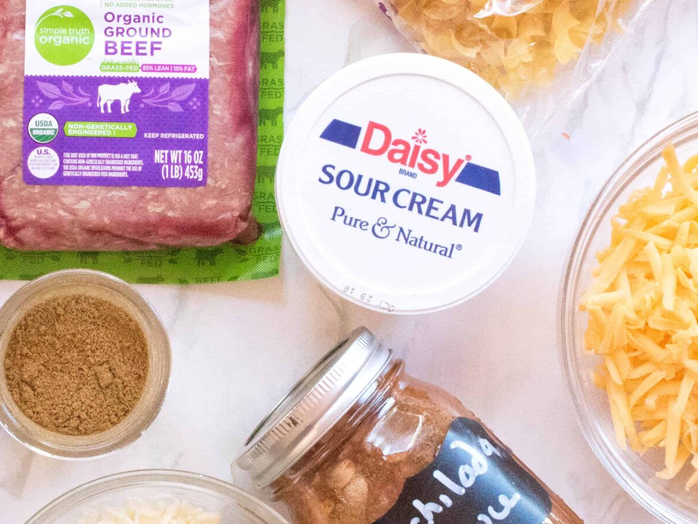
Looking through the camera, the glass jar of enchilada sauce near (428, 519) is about 52 cm away.
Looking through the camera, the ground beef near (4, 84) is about 59 cm away.
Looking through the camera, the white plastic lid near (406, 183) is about 55 cm away.
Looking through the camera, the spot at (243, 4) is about 59 cm away.
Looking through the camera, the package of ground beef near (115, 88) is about 59 cm away.
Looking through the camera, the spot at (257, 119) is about 60 cm away.
